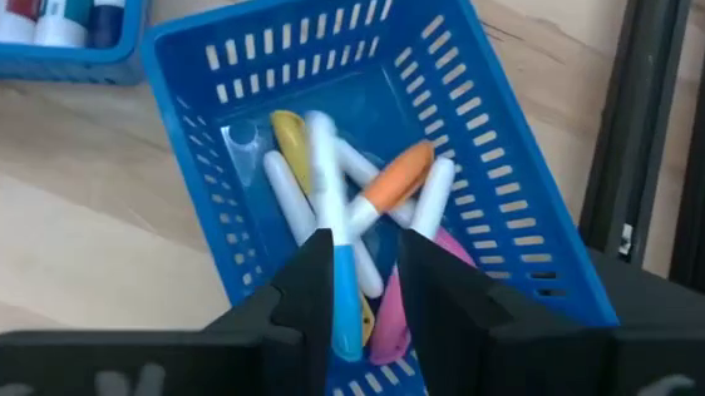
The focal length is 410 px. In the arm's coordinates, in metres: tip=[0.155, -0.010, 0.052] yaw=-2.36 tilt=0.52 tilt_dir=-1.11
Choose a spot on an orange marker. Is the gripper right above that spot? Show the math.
Orange marker: pixel (393, 187)
Going straight down, the gripper lands at: (335, 239)
Error right in the picture ≈ 0.025 m
Error up in the picture ≈ 0.020 m
Picture right, in the arm's axes = (cos(yaw), sin(yaw)) = (cos(-2.36), sin(-2.36)) = (-0.710, -0.704)
Picture up, in the arm's axes = (-sin(yaw), cos(yaw)) = (0.704, -0.710)
Move = error right × picture right + error up × picture up = 0.025 × (-0.710, -0.704) + 0.020 × (0.704, -0.710) = (-0.004, -0.032) m
New position = tip + move = (0.155, -0.010) + (-0.004, -0.032) = (0.151, -0.042) m
Distance to move = √((-0.004)² + (-0.032)²) = 0.032 m
Lined up (within 0.02 m)? 0.032 ≥ 0.02, so no
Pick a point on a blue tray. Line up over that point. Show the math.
Blue tray: pixel (363, 46)
Going straight down, the gripper lands at: (335, 239)
Error right in the picture ≈ 0.017 m
Error up in the picture ≈ 0.084 m
Picture right, in the arm's axes = (cos(yaw), sin(yaw)) = (cos(-2.36), sin(-2.36)) = (-0.710, -0.704)
Picture up, in the arm's axes = (-sin(yaw), cos(yaw)) = (0.704, -0.710)
Move = error right × picture right + error up × picture up = 0.017 × (-0.710, -0.704) + 0.084 × (0.704, -0.710) = (0.047, -0.072) m
New position = tip + move = (0.155, -0.010) + (0.047, -0.072) = (0.202, -0.082) m
Distance to move = √(0.047² + (-0.072)²) = 0.086 m
Lined up before the move (within 0.02 m)? 0.086 ≥ 0.02, so no
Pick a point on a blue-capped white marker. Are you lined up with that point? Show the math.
Blue-capped white marker: pixel (329, 197)
Going straight down, the gripper lands at: (335, 239)
Error right in the picture ≈ -0.001 m
Error up in the picture ≈ 0.016 m
Picture right, in the arm's axes = (cos(yaw), sin(yaw)) = (cos(-2.36), sin(-2.36)) = (-0.710, -0.704)
Picture up, in the arm's axes = (-sin(yaw), cos(yaw)) = (0.704, -0.710)
Move = error right × picture right + error up × picture up = -0.001 × (-0.710, -0.704) + 0.016 × (0.704, -0.710) = (0.012, -0.011) m
New position = tip + move = (0.155, -0.010) + (0.012, -0.011) = (0.167, -0.021) m
Distance to move = √(0.012² + (-0.011)²) = 0.016 m
Lined up (within 0.02 m)? 0.016 < 0.02, so yes
